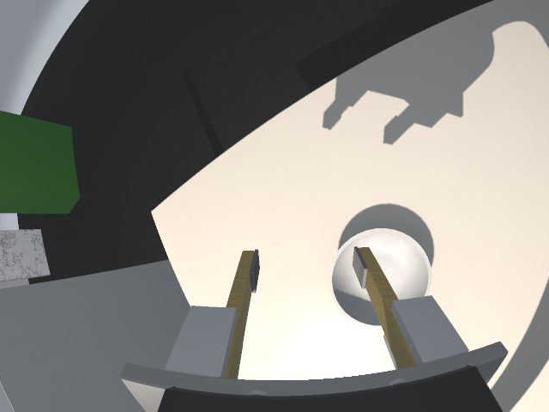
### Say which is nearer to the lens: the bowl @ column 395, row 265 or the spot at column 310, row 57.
The bowl @ column 395, row 265

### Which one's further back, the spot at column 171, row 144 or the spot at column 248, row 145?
The spot at column 171, row 144

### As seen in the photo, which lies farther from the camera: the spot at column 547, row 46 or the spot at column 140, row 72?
The spot at column 140, row 72

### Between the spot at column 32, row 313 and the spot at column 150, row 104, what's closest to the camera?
The spot at column 32, row 313

